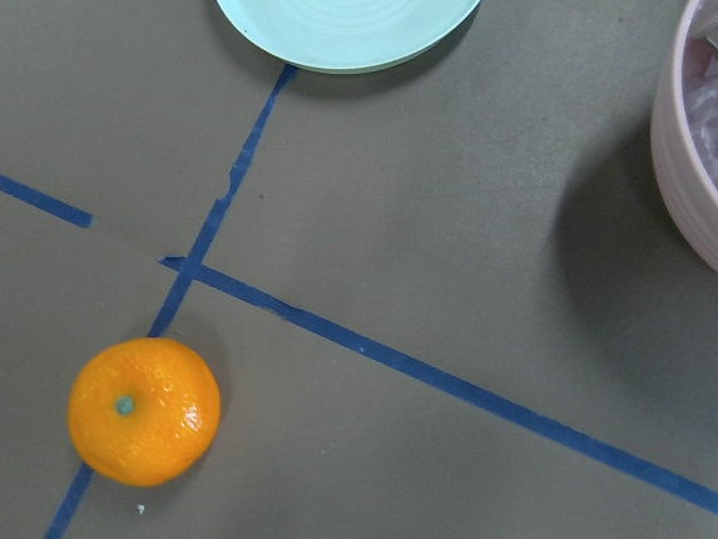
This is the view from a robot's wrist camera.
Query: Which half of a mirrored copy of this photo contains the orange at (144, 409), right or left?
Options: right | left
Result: right
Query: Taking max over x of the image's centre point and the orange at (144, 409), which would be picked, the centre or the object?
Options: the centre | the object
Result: the centre
